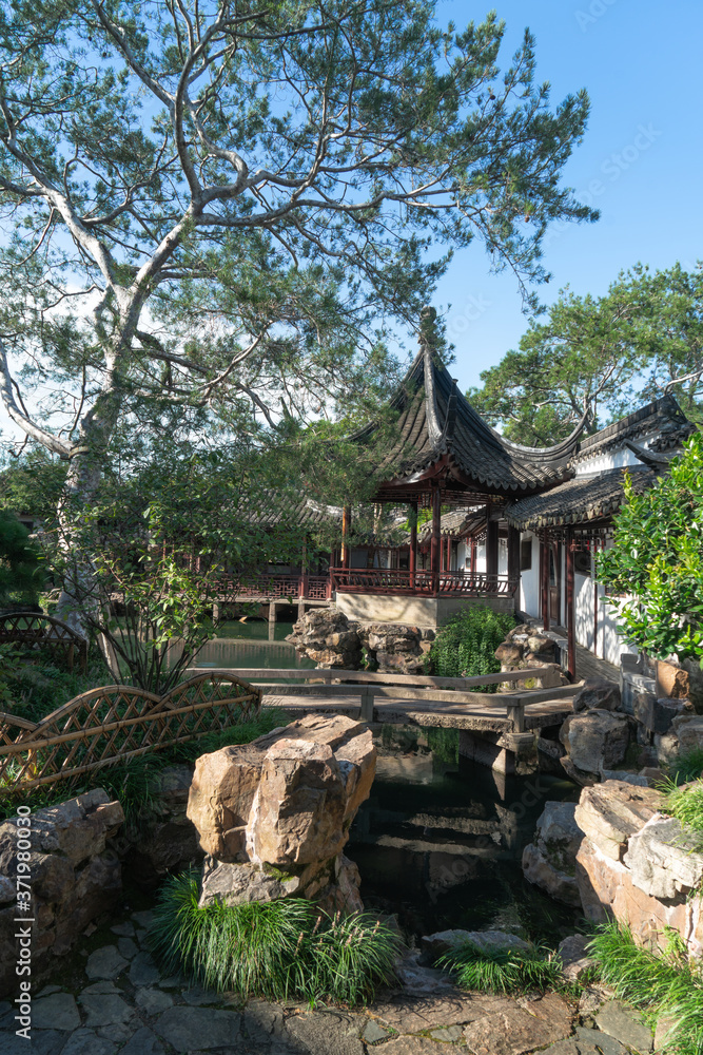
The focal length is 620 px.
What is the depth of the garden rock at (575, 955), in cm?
405.9
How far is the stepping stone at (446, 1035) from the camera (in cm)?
312.8
